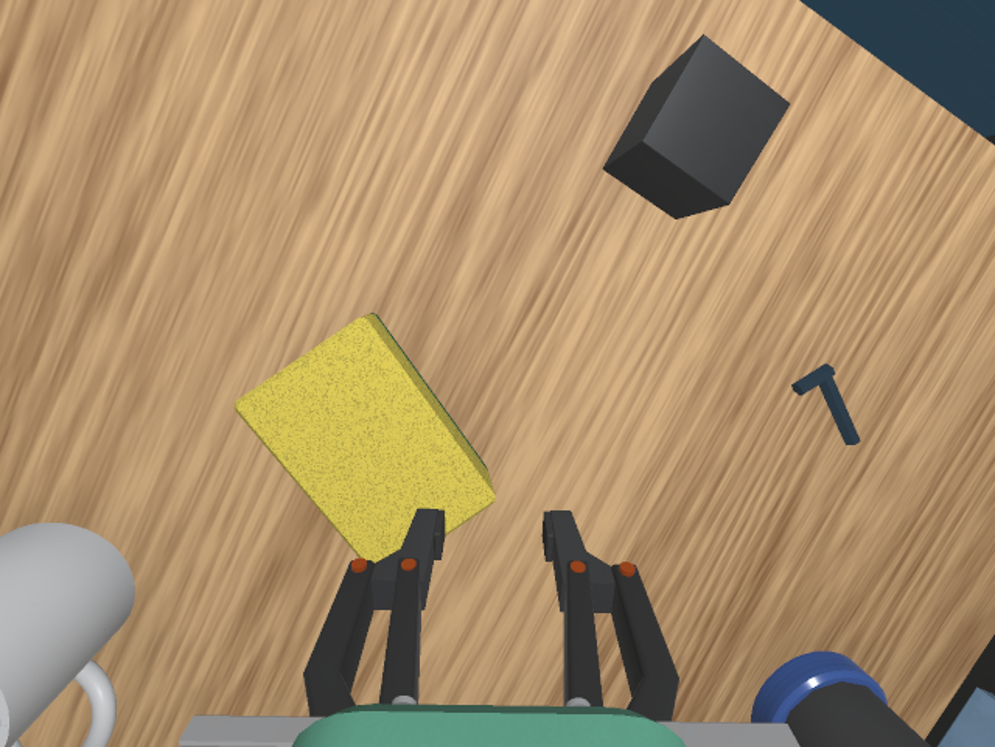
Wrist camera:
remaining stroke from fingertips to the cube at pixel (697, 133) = 8.3 cm
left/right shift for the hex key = Right: 20.4 cm
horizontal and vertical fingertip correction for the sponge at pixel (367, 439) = Left: 6.0 cm, then up: 0.8 cm
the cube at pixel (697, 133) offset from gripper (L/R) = Right: 8.8 cm
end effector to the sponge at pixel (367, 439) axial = 5.1 cm
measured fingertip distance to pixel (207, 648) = 21.7 cm
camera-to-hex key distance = 29.0 cm
